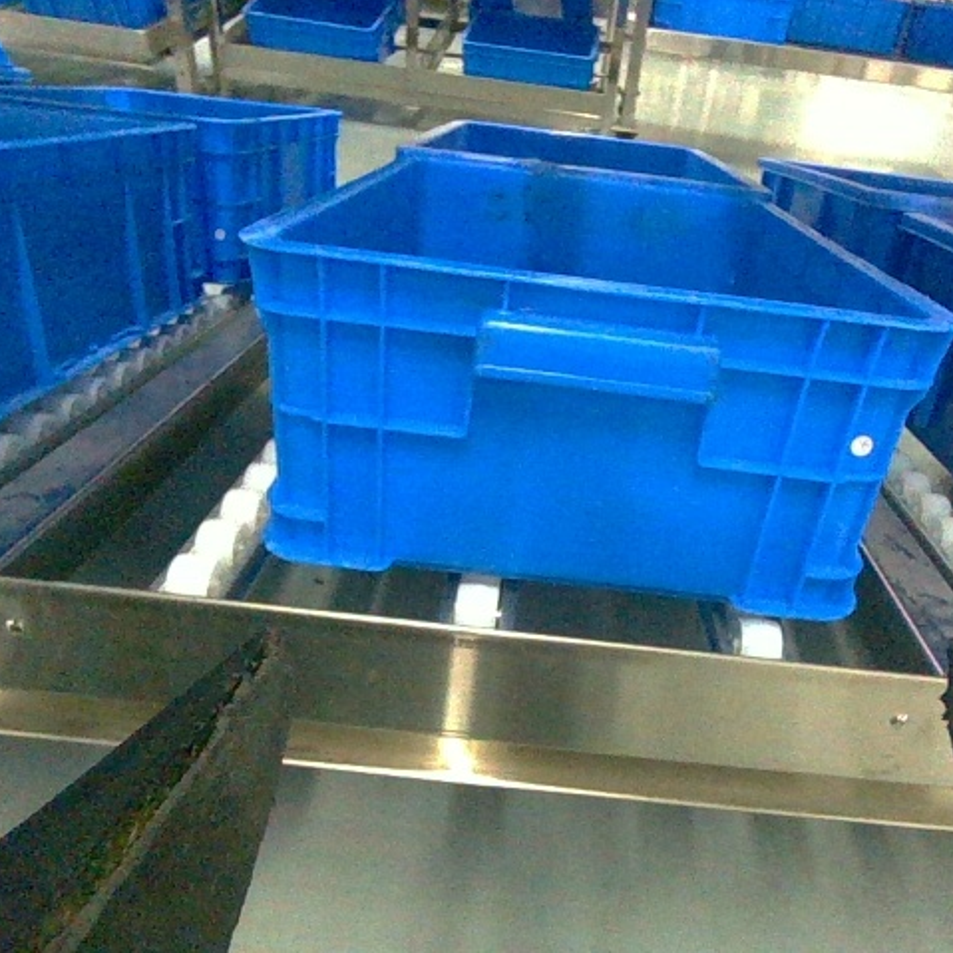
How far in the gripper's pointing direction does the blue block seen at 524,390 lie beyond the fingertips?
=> 0.256 meters
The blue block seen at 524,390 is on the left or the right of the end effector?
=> left
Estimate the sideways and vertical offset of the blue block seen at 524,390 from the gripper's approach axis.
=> 0.020 meters to the left and 0.070 meters down
